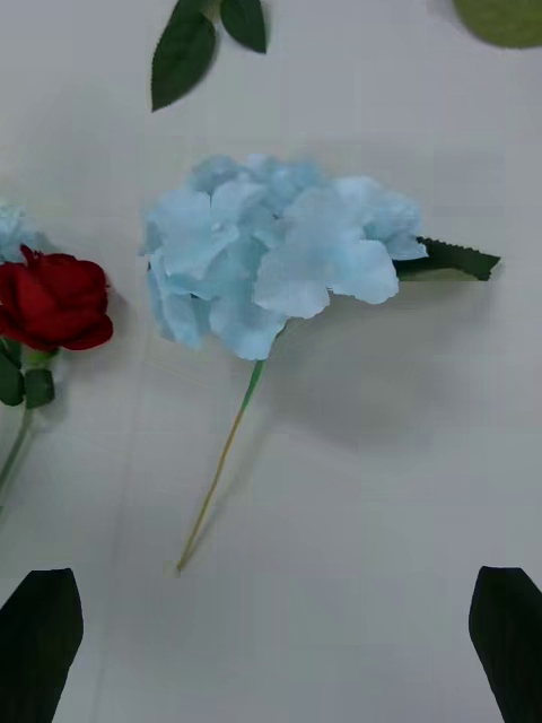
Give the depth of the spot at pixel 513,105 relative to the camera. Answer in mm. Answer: ~264 mm.
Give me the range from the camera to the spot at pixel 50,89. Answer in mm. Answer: ~394 mm.
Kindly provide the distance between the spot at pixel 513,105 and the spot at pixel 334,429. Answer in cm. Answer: ~22.5 cm.
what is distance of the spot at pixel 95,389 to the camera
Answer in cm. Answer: ~35.1 cm.
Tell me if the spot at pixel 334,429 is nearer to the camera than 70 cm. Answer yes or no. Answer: Yes.
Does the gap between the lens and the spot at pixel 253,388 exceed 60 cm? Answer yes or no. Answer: No.
